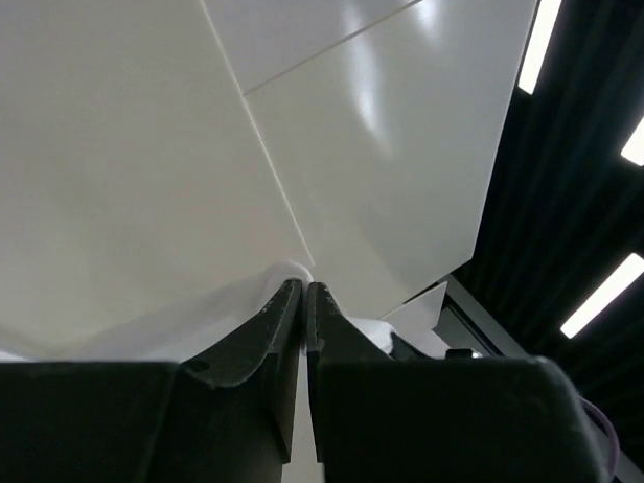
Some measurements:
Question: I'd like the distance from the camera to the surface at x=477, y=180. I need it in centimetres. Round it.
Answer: About 126 centimetres

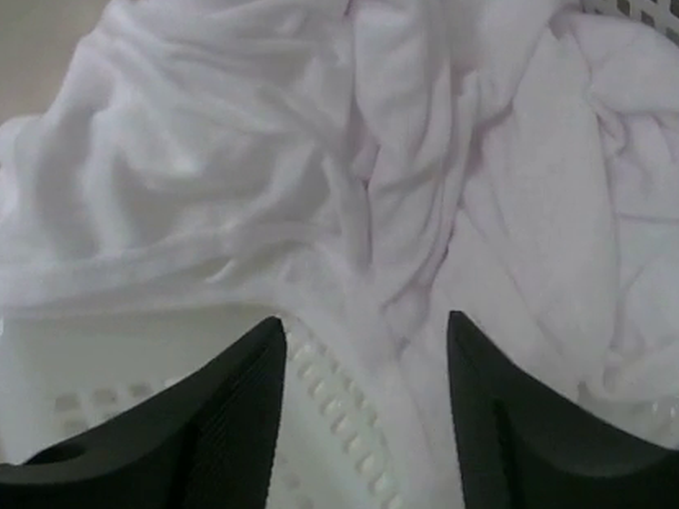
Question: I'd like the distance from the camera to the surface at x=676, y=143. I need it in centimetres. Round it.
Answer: About 21 centimetres

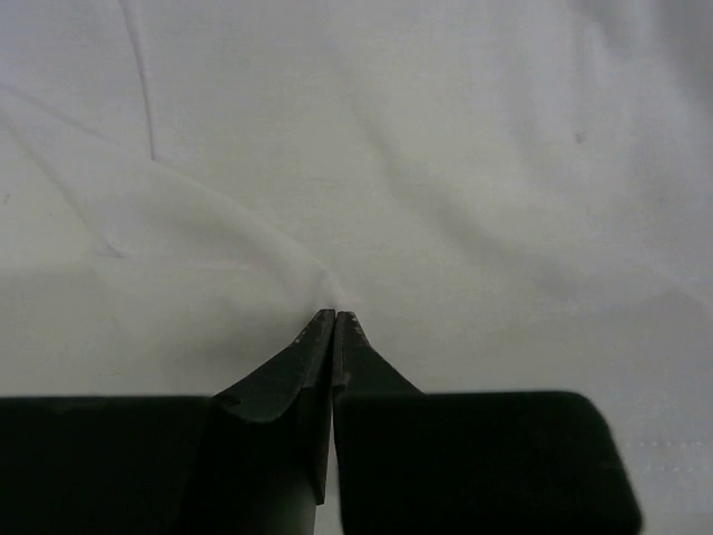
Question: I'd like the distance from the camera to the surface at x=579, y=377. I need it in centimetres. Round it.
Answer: About 16 centimetres

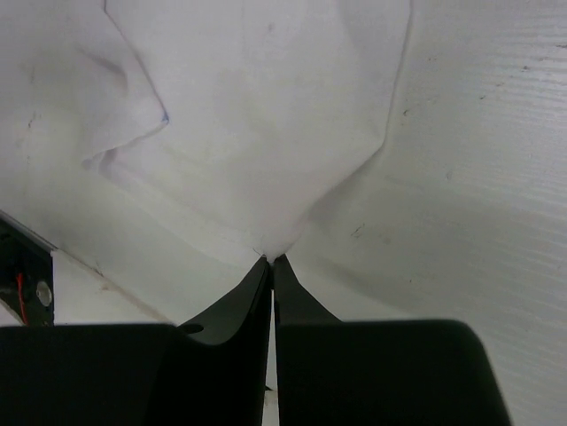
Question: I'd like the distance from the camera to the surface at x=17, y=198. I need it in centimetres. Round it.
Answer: About 40 centimetres

